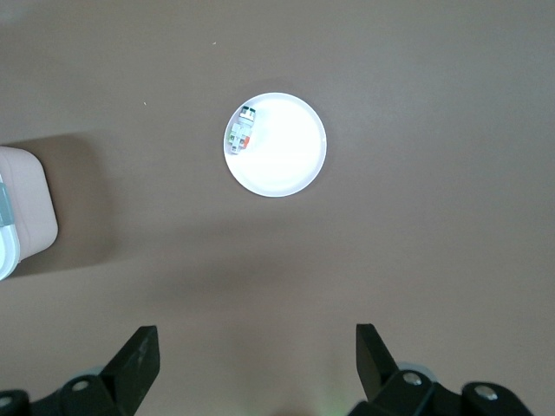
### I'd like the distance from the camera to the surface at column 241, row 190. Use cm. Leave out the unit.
63.2

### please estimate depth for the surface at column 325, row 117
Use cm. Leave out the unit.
60.7

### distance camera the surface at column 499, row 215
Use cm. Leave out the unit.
62.0

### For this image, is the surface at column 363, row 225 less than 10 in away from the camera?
no

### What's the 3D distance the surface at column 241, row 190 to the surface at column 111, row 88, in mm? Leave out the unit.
304

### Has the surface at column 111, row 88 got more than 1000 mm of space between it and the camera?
no

